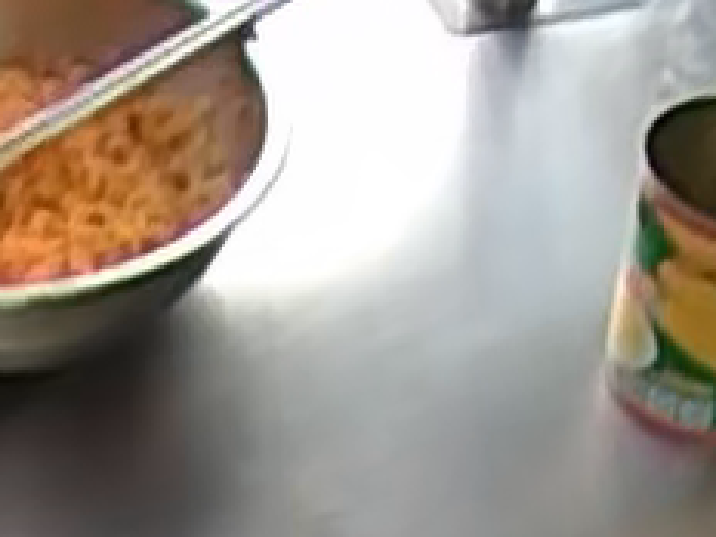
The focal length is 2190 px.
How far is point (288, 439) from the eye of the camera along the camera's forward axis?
0.876 m

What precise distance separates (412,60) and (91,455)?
27.0cm

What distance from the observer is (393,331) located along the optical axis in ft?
2.877

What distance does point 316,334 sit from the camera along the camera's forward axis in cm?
86.8

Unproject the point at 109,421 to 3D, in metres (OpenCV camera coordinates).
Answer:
(-0.096, 0.059, 0.851)

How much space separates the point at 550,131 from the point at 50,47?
24.8 centimetres

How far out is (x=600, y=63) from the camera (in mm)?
1015

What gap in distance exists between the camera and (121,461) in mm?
854

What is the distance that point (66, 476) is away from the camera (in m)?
0.846

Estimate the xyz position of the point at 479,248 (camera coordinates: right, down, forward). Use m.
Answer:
(0.049, -0.008, 0.875)

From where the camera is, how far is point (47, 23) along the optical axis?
90.6 centimetres

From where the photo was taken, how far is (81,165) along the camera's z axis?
2.798 feet

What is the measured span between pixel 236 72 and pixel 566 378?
0.596 ft

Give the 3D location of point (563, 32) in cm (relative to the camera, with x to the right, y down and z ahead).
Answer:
(9.5, -11.0, 101.0)

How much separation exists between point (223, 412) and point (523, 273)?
0.431ft

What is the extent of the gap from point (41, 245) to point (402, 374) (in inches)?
6.35

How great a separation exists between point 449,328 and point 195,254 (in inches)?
6.12

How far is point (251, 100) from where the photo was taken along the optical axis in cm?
84.8
